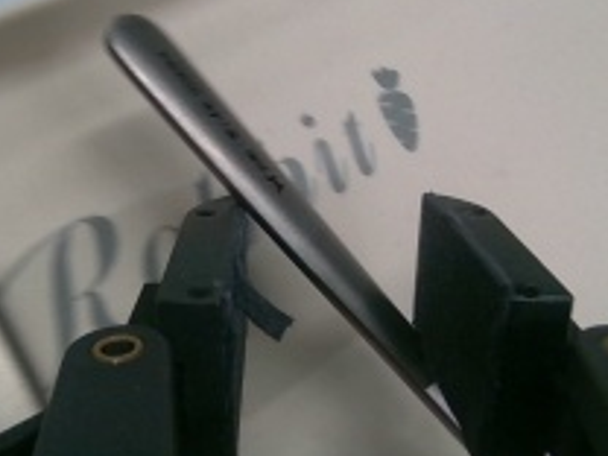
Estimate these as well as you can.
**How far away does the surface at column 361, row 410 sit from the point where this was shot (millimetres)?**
113 mm

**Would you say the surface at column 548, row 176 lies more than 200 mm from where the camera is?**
No

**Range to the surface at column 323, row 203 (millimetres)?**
126 mm

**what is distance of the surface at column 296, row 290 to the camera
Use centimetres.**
11.7 cm

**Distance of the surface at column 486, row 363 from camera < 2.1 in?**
No

